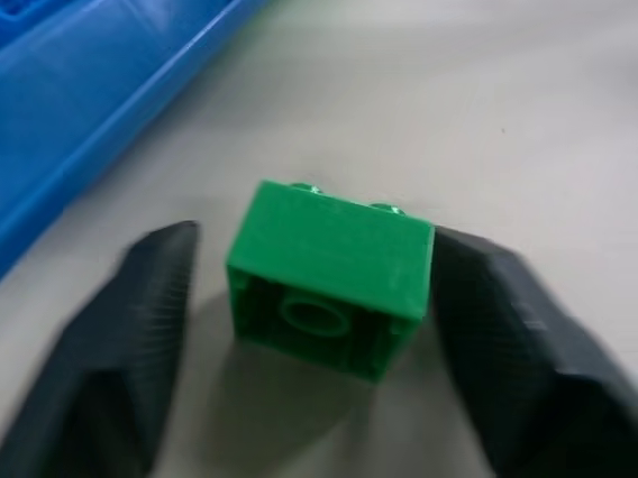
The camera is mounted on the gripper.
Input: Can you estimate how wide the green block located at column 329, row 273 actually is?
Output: I'd estimate 3.4 centimetres.
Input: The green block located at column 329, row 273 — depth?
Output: Around 7.4 centimetres.
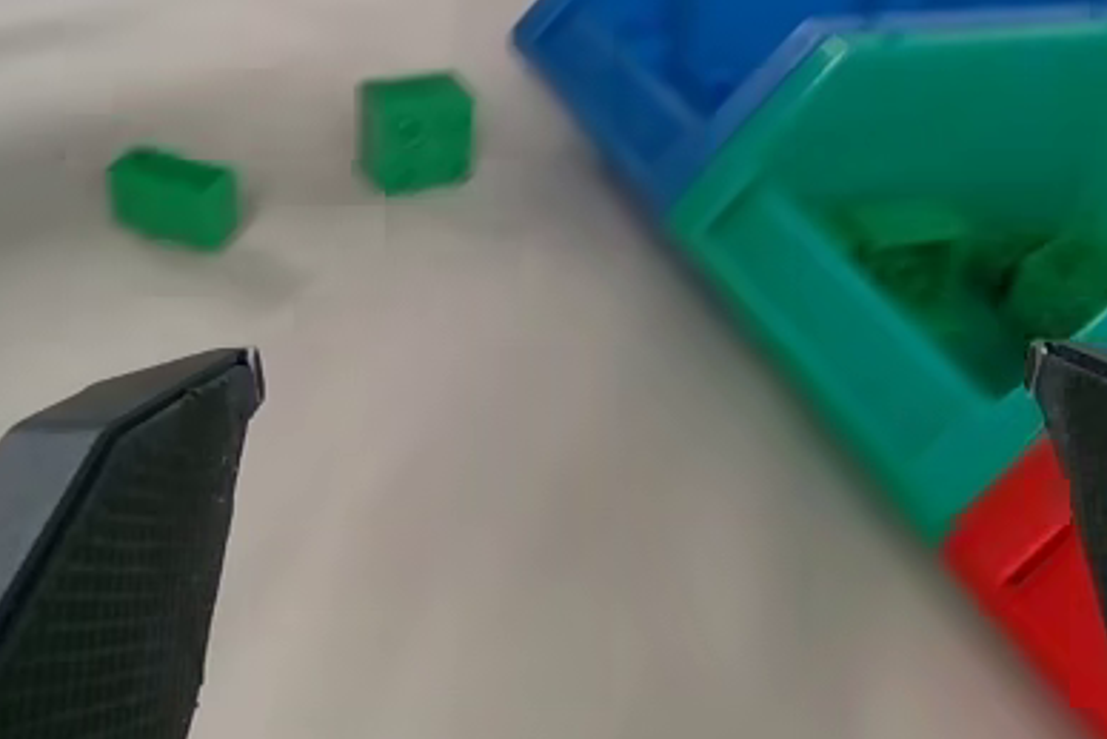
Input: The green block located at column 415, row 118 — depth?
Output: Around 34.1 centimetres.
